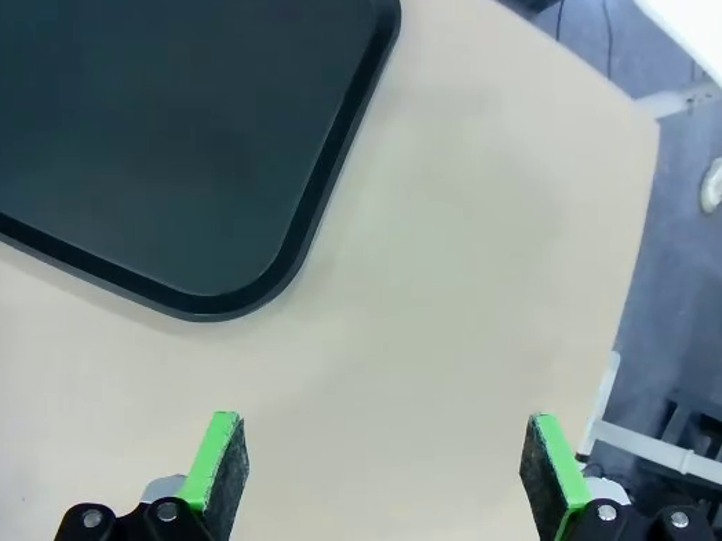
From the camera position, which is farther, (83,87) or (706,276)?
(706,276)

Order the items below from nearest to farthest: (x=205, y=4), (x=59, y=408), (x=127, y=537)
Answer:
1. (x=127, y=537)
2. (x=59, y=408)
3. (x=205, y=4)

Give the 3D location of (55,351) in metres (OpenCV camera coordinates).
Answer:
(-0.180, 0.047, 0.251)

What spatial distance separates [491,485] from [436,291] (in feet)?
0.492

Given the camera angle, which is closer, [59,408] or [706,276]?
[59,408]

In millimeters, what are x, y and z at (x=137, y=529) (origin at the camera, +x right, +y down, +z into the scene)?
(-46, 52, 84)

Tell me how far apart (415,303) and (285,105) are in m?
0.148

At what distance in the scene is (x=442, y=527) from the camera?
0.317 m

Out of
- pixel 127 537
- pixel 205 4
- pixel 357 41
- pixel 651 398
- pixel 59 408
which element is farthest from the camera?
pixel 651 398

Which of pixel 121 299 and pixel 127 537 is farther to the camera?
pixel 121 299

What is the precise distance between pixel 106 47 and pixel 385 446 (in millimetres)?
308

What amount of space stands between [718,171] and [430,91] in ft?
5.926

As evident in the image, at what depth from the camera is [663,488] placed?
1495mm

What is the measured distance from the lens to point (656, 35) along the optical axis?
1.521m

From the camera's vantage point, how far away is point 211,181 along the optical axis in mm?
276

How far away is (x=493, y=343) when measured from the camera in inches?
12.91

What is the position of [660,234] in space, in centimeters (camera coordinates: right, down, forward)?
(102.0, -12.5, 147.8)

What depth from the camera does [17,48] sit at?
0.779 ft

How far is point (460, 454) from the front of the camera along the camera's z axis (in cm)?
32.0

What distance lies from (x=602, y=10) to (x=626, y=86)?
294mm

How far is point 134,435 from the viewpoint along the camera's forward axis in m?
0.263

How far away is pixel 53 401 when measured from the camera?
249mm

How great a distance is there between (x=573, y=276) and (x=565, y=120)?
121 millimetres
